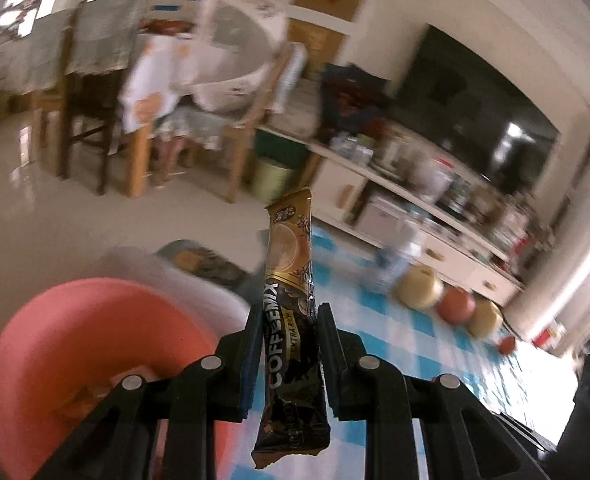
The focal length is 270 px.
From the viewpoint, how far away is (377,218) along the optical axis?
4.482 ft

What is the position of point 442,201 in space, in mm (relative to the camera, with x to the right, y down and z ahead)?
(858, -228, 1372)

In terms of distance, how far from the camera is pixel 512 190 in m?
1.351

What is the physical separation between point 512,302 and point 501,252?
1.636 ft

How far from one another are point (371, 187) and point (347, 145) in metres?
0.272

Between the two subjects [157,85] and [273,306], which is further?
[157,85]

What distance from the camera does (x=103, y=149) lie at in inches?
36.87

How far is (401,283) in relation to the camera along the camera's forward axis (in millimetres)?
439

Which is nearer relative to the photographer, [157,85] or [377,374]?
[377,374]

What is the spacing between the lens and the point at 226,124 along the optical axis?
1154 mm

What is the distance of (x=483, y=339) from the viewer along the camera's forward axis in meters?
0.438

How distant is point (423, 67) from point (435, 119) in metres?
0.325

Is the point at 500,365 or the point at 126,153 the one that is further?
the point at 126,153

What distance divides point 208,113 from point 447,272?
1615 mm

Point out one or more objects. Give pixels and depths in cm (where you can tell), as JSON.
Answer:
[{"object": "long white cabinet", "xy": [424, 222], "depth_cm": 139.4}, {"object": "round pink bin", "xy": [55, 352]}, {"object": "long gold-and-black coffee-mix sachet", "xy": [290, 308], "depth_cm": 11.7}]

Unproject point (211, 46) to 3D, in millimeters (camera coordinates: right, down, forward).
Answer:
(-359, -851, 898)

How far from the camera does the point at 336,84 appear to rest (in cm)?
122.4

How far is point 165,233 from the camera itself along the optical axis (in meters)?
1.027
